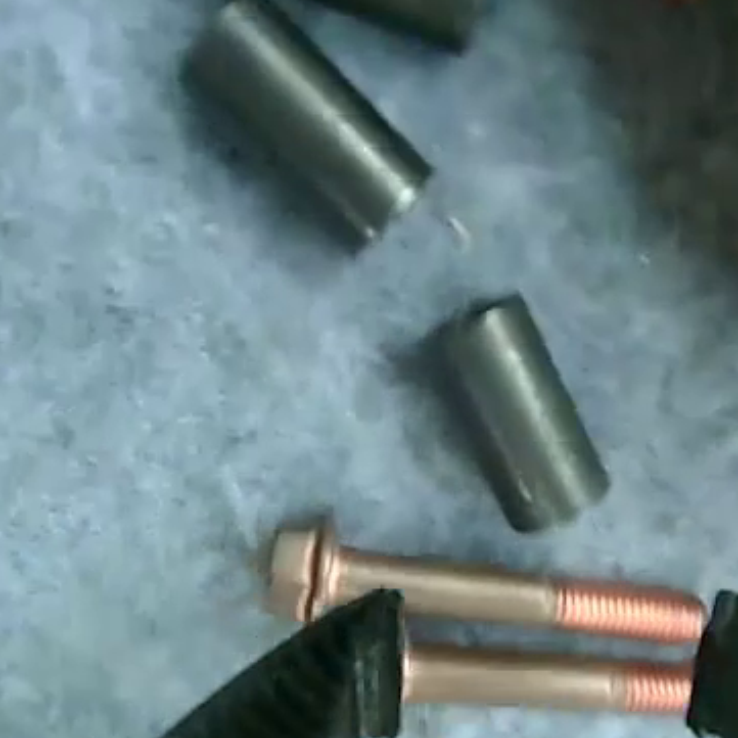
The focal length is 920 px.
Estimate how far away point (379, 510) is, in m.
0.157
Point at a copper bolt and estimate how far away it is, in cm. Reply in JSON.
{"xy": [319, 575], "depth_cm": 14.5}
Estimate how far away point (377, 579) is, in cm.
14.9
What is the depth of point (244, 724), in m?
0.097
